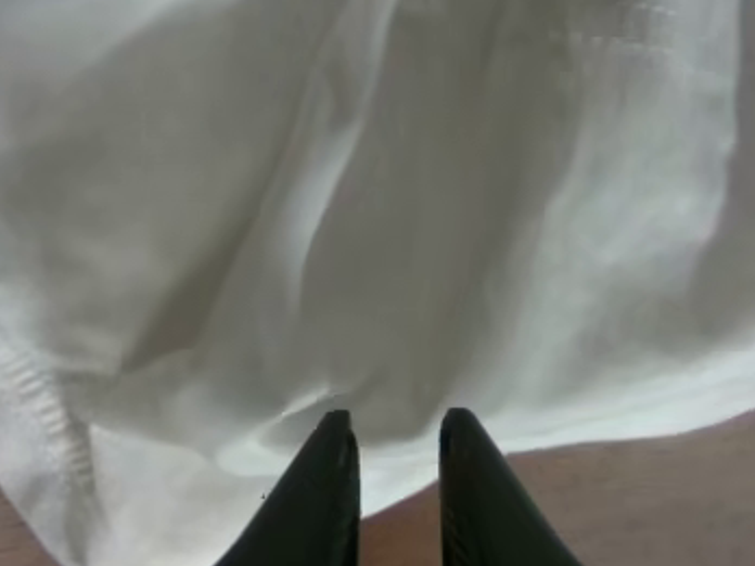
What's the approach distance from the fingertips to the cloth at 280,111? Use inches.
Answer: 2.3
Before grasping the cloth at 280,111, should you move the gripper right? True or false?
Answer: False.
